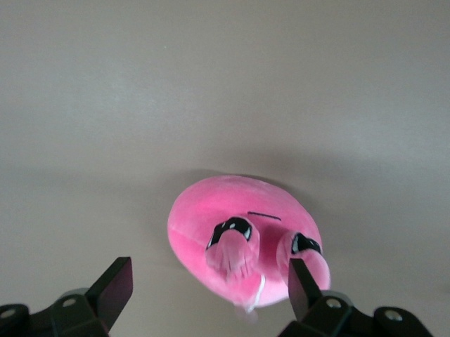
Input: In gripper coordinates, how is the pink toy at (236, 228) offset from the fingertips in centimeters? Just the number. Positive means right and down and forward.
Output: [+1.8, -0.6, +7.4]
